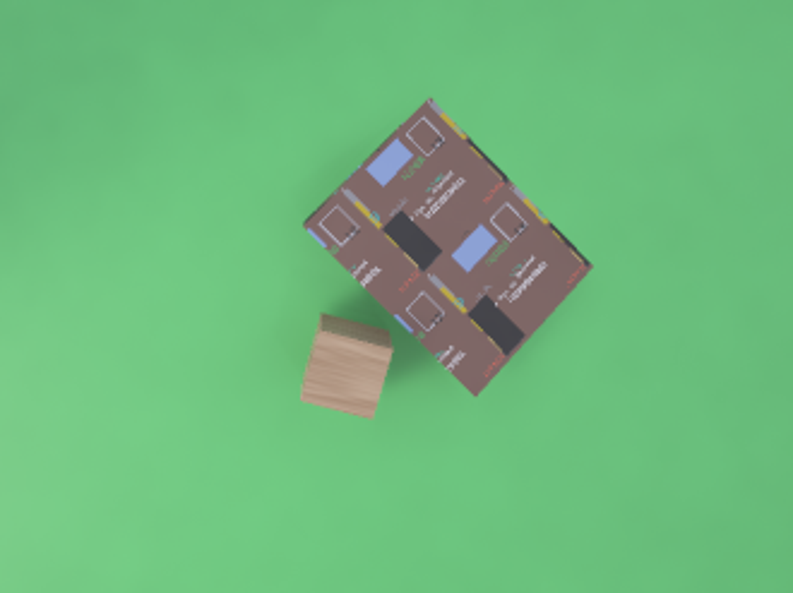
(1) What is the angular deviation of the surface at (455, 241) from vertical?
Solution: Approximately 76 deg.
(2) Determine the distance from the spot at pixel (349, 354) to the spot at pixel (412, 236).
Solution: Approximately 5.6 cm.
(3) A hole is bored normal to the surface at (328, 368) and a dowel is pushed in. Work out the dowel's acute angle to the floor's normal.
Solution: Approximately 0 deg.
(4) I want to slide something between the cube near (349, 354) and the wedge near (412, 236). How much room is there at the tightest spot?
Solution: Approximately 0.8 cm.
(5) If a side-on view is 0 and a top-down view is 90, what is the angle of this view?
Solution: Approximately 77 deg.
